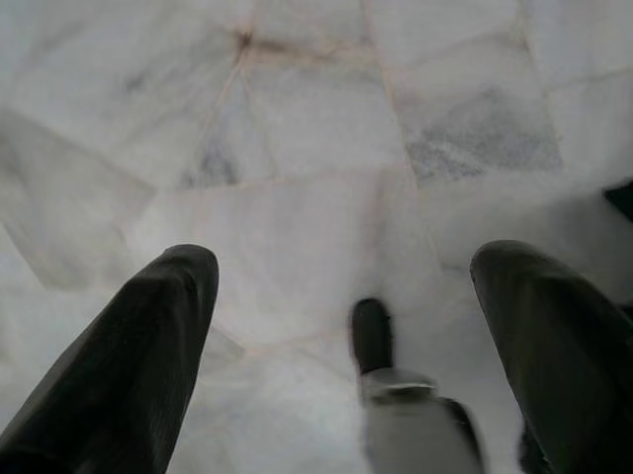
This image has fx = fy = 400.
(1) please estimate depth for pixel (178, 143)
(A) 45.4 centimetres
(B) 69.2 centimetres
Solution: B
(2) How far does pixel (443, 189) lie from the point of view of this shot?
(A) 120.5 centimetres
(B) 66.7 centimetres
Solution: B
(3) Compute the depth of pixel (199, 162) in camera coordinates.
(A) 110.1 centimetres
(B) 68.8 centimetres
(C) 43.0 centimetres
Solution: B
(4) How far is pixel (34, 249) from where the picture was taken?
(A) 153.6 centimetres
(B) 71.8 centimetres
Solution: B
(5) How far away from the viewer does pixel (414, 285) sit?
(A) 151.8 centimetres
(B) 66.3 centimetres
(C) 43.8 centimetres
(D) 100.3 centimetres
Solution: B
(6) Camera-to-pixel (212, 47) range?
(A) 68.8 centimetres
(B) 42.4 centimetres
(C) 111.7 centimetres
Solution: A
